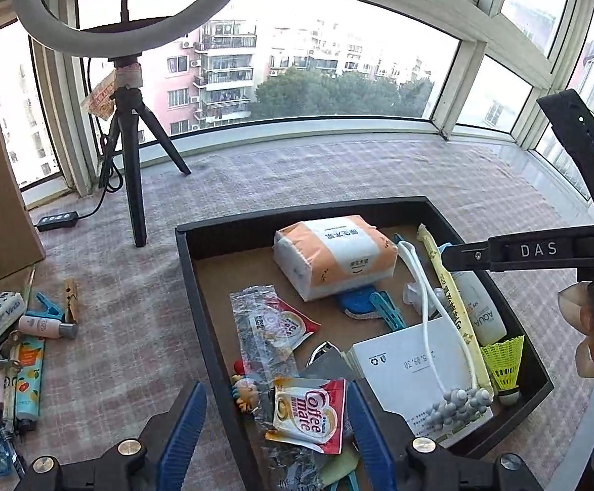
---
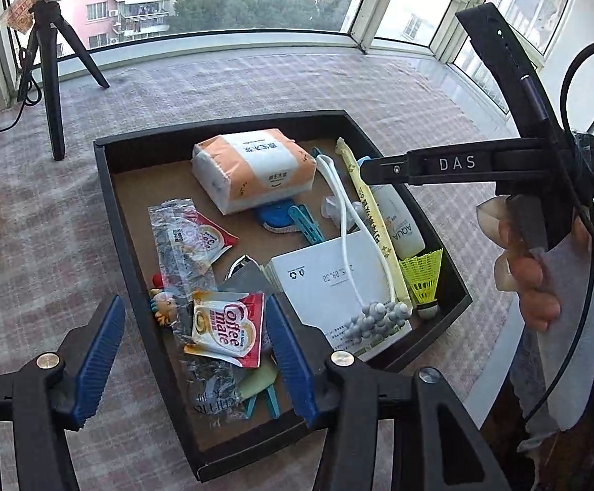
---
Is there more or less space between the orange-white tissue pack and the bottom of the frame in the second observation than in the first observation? more
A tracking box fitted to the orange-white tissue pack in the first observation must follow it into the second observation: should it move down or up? up
